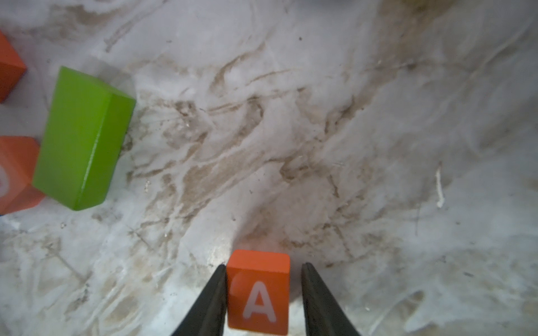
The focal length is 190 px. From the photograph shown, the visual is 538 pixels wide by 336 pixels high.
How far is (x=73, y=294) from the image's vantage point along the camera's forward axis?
120 mm

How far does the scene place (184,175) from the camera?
3.97 inches

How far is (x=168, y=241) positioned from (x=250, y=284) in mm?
55

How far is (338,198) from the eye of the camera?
3.57 inches

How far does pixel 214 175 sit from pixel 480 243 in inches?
4.97

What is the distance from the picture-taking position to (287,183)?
0.093m

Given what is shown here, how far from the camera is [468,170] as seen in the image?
0.268ft

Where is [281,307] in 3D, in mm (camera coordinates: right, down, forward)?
(7, 54, 78)

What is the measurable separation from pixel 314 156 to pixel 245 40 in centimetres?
6.1

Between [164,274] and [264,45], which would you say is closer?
[264,45]

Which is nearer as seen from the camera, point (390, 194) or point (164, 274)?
point (390, 194)

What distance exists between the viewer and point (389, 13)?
0.080m

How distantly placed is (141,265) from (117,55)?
0.109 meters

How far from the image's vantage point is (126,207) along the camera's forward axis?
0.354 feet

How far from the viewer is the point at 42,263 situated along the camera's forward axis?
0.121m

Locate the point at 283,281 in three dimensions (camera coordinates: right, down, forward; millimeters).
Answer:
(8, 44, 78)
